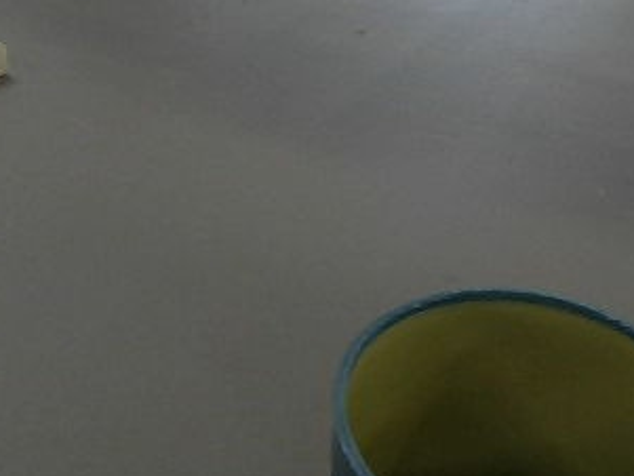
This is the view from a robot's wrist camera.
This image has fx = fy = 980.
Q1. How far is the point at <437, 432> from where the picture was taken (cm)? Leave out the unit.
A1. 24.6

Q2. Now find how far the point at <293, 274> is from the point at <557, 327>. Measure in cm. Leave out the unit.
A2. 18.6

Q3. Tell me the distance between the camera and the point at <557, 327>. Measure in cm. Leave out the unit.
A3. 22.7

Q4. The point at <289, 203> or the point at <17, 62>: which one is farther away from the camera?
A4. point at <17, 62>

Q5. Which is further into the scene, the point at <293, 274> or the point at <135, 439>?
A5. point at <293, 274>

